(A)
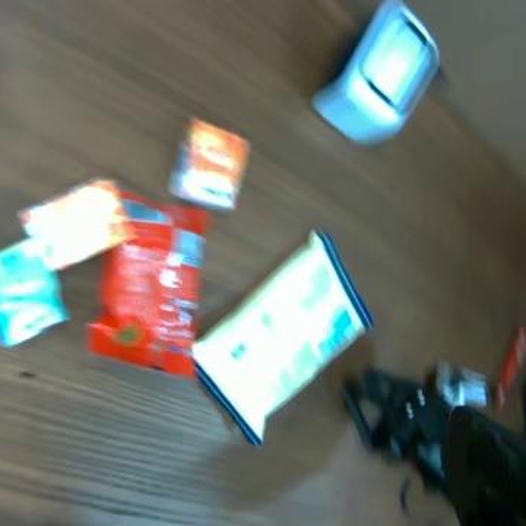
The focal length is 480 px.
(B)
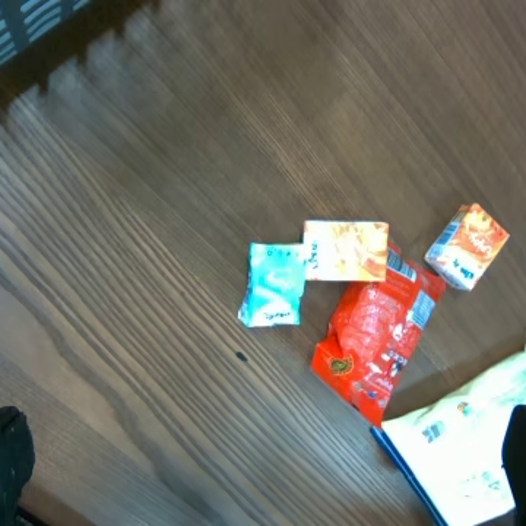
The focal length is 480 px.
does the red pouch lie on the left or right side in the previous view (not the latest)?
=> left
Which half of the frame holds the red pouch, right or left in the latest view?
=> right
